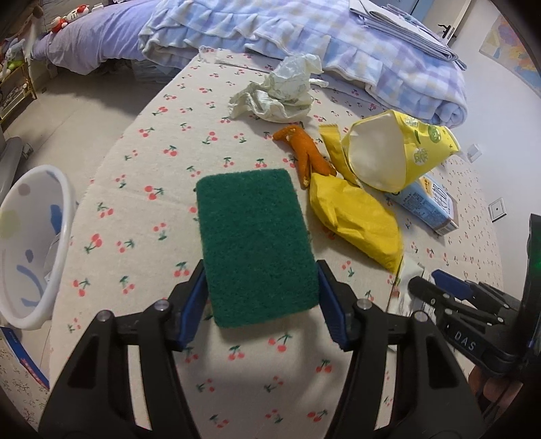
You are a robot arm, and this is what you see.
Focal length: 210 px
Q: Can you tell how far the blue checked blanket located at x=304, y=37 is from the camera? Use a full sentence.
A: In this image, the depth of the blue checked blanket located at x=304, y=37 is roughly 9.0 inches.
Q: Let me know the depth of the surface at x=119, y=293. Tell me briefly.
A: The depth of the surface at x=119, y=293 is 4.4 inches.
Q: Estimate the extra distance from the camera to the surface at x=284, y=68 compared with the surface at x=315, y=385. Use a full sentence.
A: The depth gap between the surface at x=315, y=385 and the farther surface at x=284, y=68 is 2.3 inches.
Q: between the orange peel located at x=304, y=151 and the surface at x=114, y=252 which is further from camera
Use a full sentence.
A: Measured from the camera, the farther of the orange peel located at x=304, y=151 and the surface at x=114, y=252 is the orange peel located at x=304, y=151.
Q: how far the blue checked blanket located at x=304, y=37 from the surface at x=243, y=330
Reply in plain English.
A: Straight-line distance, the blue checked blanket located at x=304, y=37 to the surface at x=243, y=330: 14.7 inches.
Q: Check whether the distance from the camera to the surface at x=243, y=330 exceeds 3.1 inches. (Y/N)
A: Y
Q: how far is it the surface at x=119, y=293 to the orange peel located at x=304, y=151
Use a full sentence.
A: The real-world distance between the surface at x=119, y=293 and the orange peel located at x=304, y=151 is approximately 7.5 inches.
